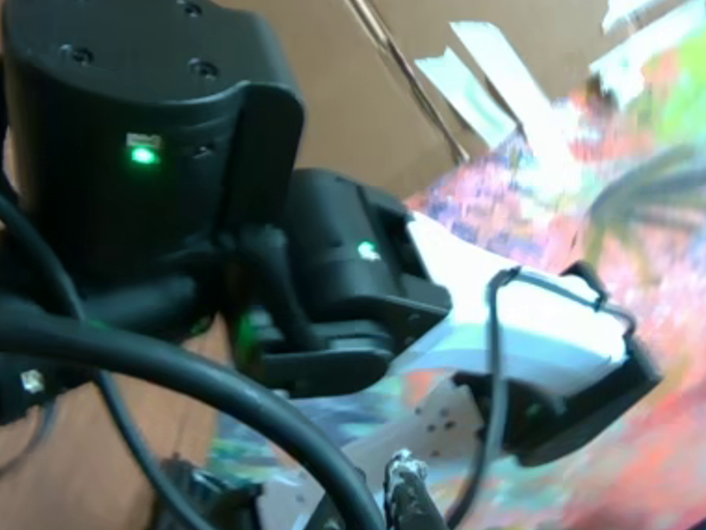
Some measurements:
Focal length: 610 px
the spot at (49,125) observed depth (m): 0.143
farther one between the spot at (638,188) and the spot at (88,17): spot at (638,188)
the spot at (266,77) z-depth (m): 0.157
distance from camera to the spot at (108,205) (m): 0.158
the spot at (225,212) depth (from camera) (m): 0.186
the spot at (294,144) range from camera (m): 0.175
